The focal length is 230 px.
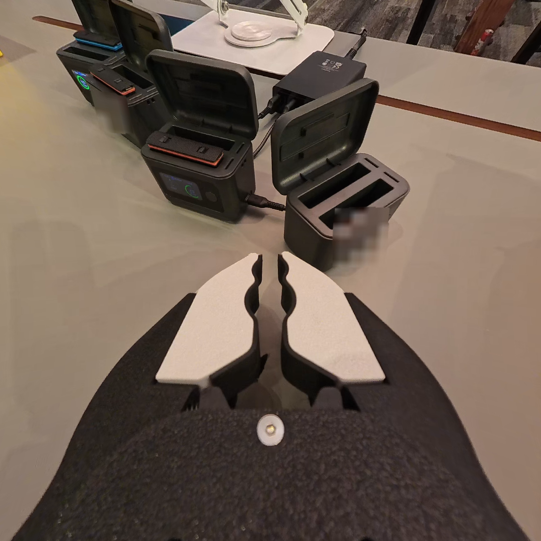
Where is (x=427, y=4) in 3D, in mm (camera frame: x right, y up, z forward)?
(650, 1105, 943)

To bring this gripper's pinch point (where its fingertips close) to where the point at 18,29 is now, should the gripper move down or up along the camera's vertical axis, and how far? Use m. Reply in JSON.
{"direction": "up", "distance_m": 0.393}

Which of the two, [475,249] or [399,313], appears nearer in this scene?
[399,313]

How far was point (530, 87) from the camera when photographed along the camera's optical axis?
288 mm

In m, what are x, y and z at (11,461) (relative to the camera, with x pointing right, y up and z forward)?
(-0.143, -0.105, 0.125)

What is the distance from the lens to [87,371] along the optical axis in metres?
0.145

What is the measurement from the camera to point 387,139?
246 mm

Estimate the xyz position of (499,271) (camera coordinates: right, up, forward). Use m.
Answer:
(0.175, -0.001, 0.174)

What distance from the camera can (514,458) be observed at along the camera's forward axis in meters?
0.123

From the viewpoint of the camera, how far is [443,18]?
2.059 m

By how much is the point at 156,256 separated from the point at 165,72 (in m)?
0.129

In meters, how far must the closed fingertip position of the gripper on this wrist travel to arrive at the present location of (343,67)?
0.268

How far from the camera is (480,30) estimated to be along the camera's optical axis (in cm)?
160.8

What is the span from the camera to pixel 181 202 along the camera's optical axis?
7.76 inches

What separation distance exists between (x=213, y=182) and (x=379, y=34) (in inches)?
109.02

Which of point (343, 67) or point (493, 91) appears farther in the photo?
point (493, 91)

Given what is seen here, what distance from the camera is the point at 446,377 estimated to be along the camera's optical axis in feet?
0.465

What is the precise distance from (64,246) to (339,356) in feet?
0.753

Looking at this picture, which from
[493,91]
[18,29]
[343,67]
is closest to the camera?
[343,67]

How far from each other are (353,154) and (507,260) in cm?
14.7

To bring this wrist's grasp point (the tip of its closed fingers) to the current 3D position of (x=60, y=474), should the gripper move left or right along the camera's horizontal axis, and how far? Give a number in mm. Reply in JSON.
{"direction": "left", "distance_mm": 44}

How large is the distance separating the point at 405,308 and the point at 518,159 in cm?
21.9

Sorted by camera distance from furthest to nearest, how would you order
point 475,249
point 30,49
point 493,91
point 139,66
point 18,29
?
point 18,29 → point 30,49 → point 493,91 → point 139,66 → point 475,249

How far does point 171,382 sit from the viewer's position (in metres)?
0.063

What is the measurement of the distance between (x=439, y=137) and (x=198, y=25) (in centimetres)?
41.6

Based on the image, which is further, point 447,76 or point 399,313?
point 447,76

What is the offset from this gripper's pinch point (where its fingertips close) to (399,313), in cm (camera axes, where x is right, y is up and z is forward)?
(9.1, -3.9, 1.6)
